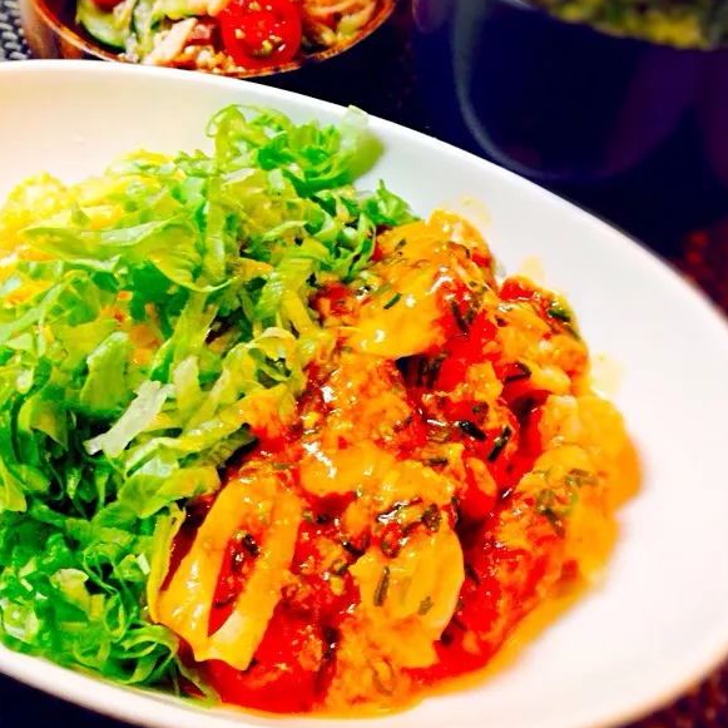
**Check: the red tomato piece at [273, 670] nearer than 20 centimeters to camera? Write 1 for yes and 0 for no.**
0

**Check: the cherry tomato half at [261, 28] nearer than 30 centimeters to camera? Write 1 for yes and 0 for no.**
0

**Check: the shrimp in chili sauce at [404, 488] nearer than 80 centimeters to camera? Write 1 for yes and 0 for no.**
1

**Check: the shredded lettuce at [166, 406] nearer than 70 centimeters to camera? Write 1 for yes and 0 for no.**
1

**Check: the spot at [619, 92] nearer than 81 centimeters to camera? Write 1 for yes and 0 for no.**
1

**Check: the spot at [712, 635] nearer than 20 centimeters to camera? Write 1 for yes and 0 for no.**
0

